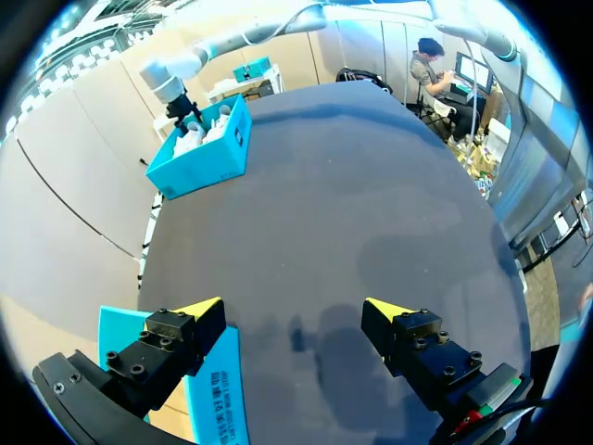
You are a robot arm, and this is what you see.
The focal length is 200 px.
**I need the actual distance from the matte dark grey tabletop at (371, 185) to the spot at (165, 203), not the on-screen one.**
0.650 meters

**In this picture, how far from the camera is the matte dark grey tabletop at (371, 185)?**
0.425 meters

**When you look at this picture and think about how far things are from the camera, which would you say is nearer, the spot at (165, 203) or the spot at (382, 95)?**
the spot at (165, 203)

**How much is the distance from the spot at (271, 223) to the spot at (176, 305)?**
0.296 meters

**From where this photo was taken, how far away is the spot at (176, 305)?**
0.366 meters

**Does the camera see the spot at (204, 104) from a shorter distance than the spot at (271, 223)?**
no

